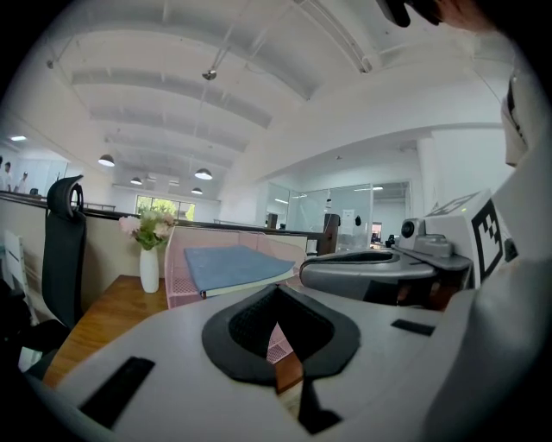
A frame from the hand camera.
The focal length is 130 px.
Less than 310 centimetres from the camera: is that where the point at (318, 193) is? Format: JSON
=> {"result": false}
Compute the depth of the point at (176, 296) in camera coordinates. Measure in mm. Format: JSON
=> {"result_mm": 105}
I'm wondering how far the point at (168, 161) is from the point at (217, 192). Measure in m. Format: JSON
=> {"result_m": 2.305}
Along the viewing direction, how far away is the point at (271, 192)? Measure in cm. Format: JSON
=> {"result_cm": 405.0}
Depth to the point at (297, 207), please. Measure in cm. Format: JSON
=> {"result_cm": 442.8}
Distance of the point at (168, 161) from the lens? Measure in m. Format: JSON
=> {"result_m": 3.796}
